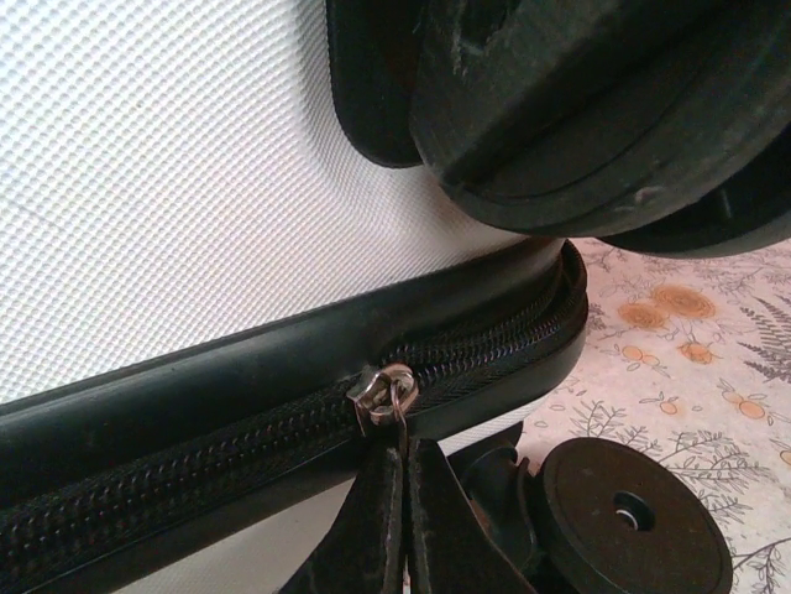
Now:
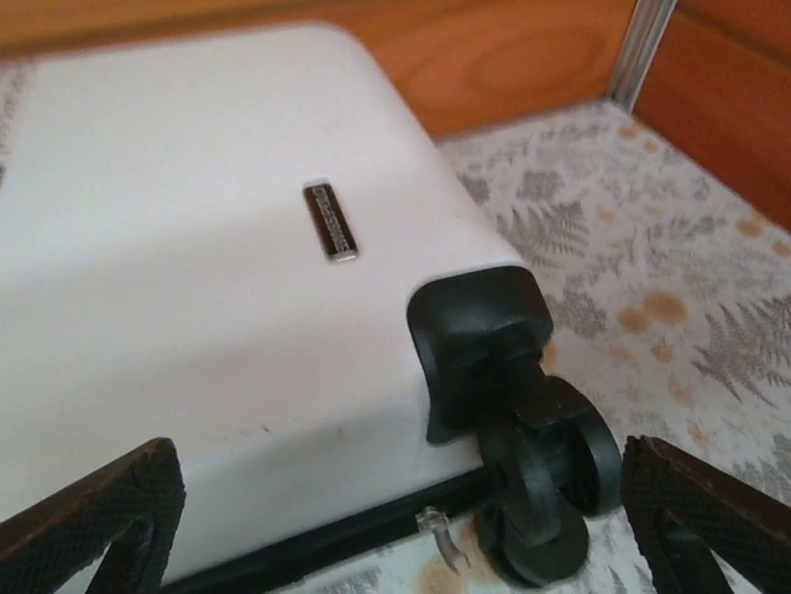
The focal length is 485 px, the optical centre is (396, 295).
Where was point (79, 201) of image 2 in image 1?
out of view
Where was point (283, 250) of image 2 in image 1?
out of view
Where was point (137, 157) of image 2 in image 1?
out of view
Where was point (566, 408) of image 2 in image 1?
moved
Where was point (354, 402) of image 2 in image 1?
out of view
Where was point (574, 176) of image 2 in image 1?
hidden
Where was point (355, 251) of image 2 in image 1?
out of view
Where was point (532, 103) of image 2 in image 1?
hidden
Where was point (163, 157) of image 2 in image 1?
out of view
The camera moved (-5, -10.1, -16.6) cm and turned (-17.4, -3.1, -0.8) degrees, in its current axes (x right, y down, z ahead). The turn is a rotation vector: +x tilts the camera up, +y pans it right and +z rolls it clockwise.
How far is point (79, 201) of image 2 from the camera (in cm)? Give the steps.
Match in image 1: out of view, so can't triangulate
Depth ≈ 22.6 cm
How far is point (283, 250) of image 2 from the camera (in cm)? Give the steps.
Match in image 1: out of view, so can't triangulate
Depth ≈ 21.9 cm
